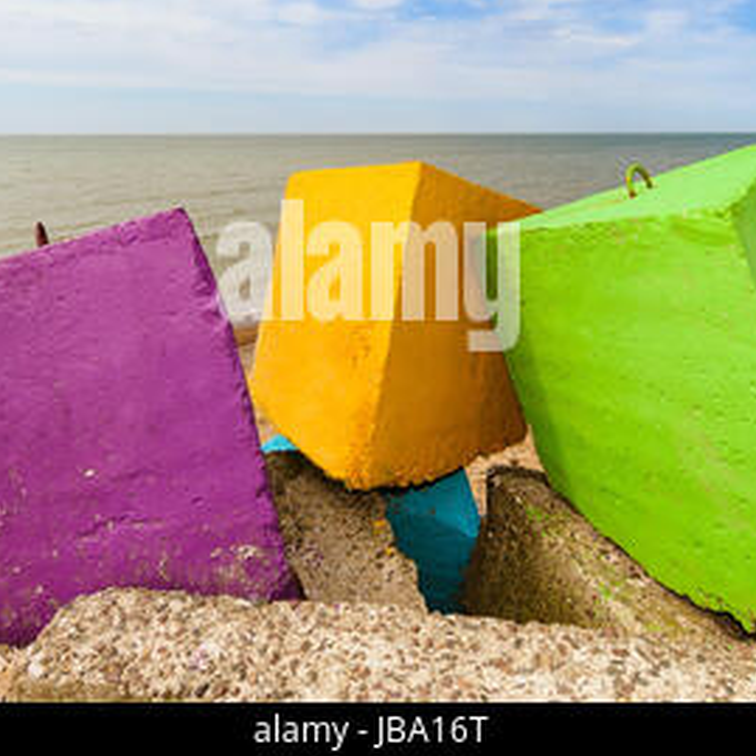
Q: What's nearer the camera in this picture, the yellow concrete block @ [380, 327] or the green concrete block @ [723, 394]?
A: Looks like the green concrete block.
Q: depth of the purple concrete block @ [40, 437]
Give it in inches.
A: That's 65 inches.
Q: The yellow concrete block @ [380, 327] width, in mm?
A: I'd say 940 millimeters.
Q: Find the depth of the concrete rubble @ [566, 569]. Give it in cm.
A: The concrete rubble @ [566, 569] sits about 197 centimeters away.
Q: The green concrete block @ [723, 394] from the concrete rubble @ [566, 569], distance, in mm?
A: It's about 682 millimeters.
